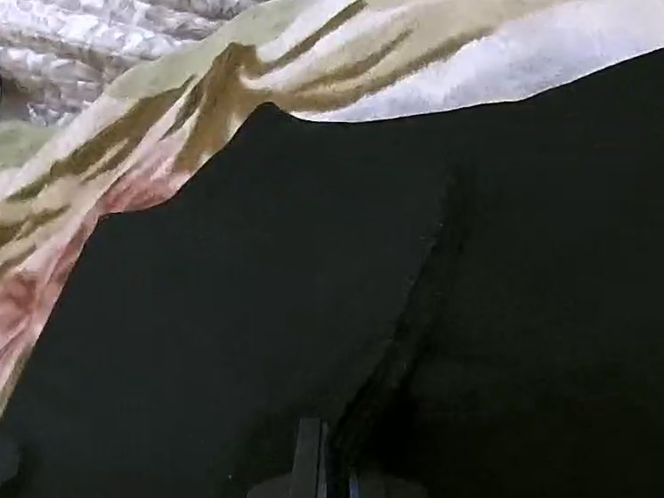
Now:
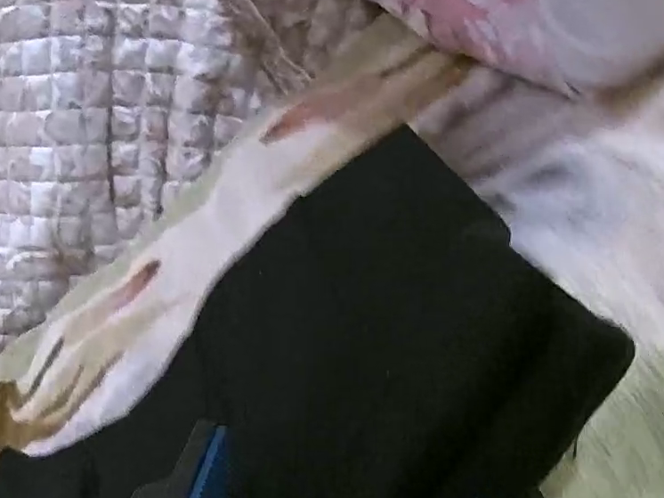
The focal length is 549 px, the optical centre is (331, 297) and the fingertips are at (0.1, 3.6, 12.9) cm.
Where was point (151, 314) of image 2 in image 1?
out of view
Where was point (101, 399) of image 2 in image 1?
[448, 77]
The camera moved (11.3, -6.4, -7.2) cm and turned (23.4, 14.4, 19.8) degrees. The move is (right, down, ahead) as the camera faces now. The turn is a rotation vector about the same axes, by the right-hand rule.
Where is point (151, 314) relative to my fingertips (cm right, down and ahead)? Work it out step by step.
Same point in image 1: out of view, so can't triangulate
Depth ~ 33.2 cm
Right of the camera ~ -11.3 cm
Down from the camera ~ 1.1 cm
Offset = (right, down, depth) - fingertips = (-11.3, 1.1, 33.2) - (0.1, 3.6, 12.9) = (-11.4, -2.5, 20.3) cm
Would the fingertips close on that exact spot? no
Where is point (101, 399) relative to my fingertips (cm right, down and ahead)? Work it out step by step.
Same point in image 1: (448, 77)
Lens distortion: too large to triangulate
Depth ~ 30.6 cm
Right of the camera ~ -13.8 cm
Down from the camera ~ 6.2 cm
Offset = (right, down, depth) - fingertips = (-13.8, 6.2, 30.6) - (0.1, 3.6, 12.9) = (-13.9, 2.6, 17.7) cm
Would the fingertips close on that exact spot? no
